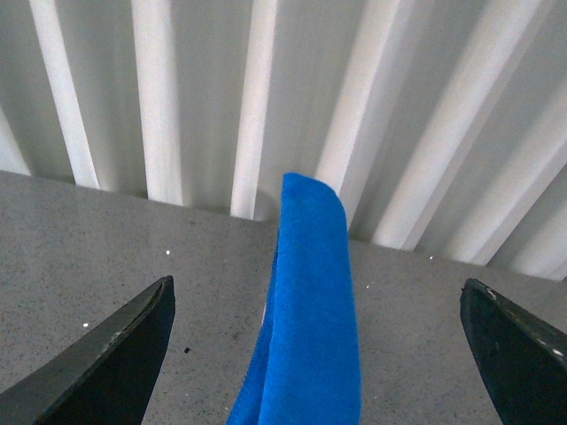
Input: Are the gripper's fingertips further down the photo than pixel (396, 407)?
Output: No.
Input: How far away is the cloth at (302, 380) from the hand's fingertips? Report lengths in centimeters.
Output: 21.2 centimeters.
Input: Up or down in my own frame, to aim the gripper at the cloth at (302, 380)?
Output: Down.
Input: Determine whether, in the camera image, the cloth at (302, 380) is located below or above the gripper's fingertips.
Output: Below.
